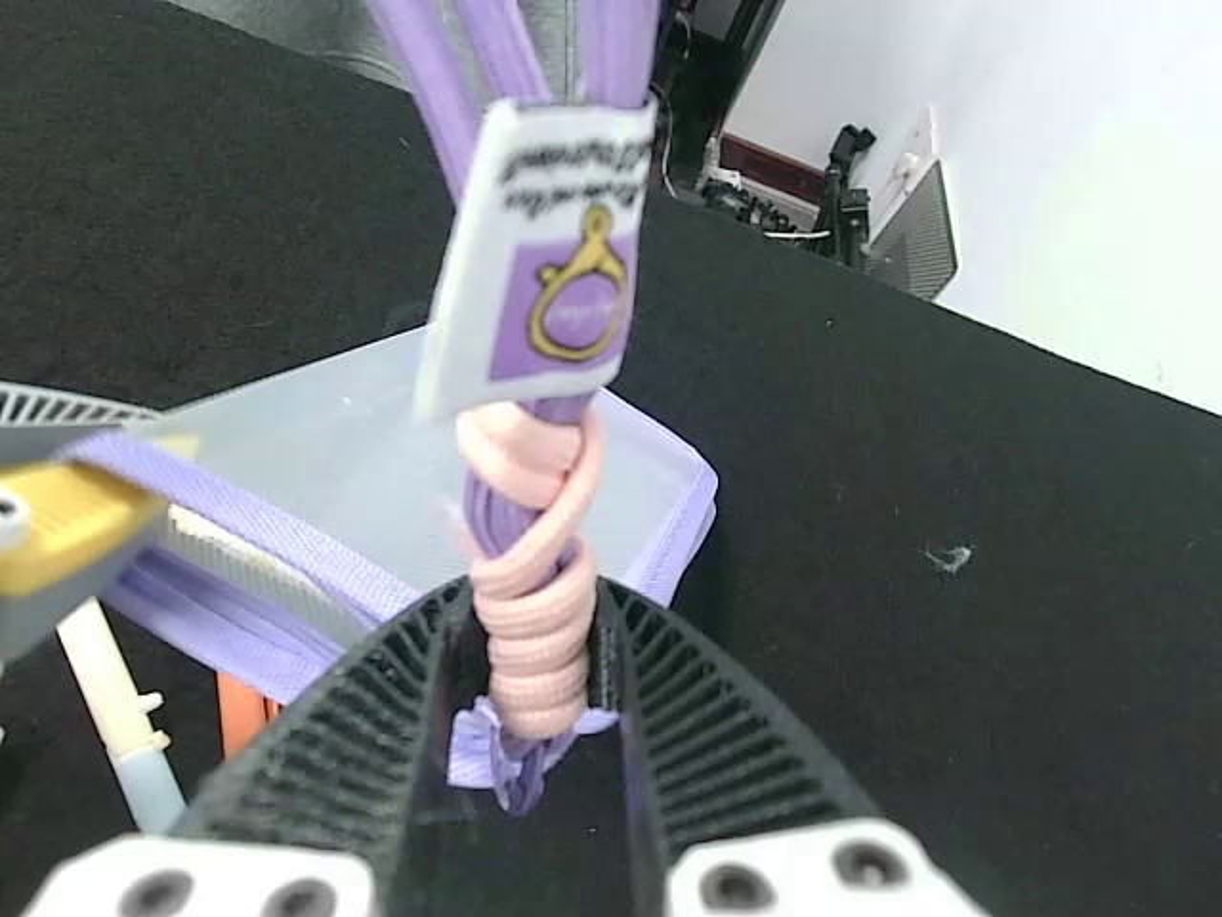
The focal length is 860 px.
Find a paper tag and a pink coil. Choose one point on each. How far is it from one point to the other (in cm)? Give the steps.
Paper tag: at (531, 304), depth ≈ 9.0 cm
Pink coil: at (537, 463), depth ≈ 10.5 cm
Gap across the image ≈ 1.7 cm
Depth gap = 10.5 - 9.0 = 1.5 cm
Distance = √(gap across the image² + depth gap²) = √(1.7² + 1.5²) = 2.3 cm
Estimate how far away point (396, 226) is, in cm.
38.0
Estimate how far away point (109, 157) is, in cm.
35.9
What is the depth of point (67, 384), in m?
0.299
